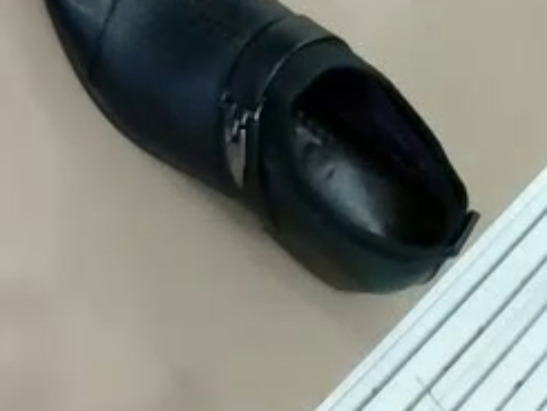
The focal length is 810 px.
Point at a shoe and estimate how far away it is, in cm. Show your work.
Location: (222, 81)
Edge pixels: (185, 170), (296, 16)
Span in the image = √((296 − 185)² + (170 − 16)²) = 190 px
Physical span ≈ 9.6 cm
Distance = focal length × physical span / span in the image = 810 × 9.6 / 190 = 40.9 cm
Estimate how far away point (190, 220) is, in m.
0.435
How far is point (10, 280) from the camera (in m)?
0.397
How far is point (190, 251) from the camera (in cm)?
43.2
